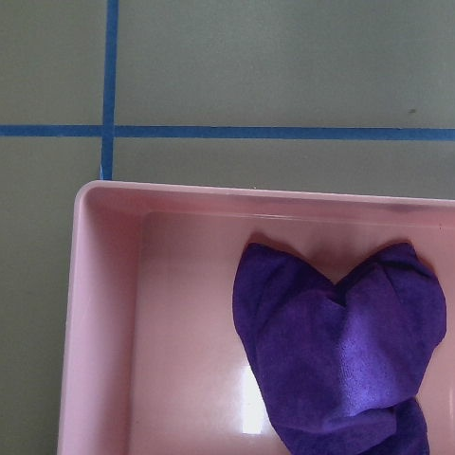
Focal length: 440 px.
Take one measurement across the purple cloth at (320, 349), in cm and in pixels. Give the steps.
Actual size ≈ 14.6 cm
Opposite edges: (245, 349), (433, 349)
Size in pixels = 433 - 245 = 188 px
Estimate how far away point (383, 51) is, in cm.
37.8
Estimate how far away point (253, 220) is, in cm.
37.2
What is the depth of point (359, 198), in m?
0.271
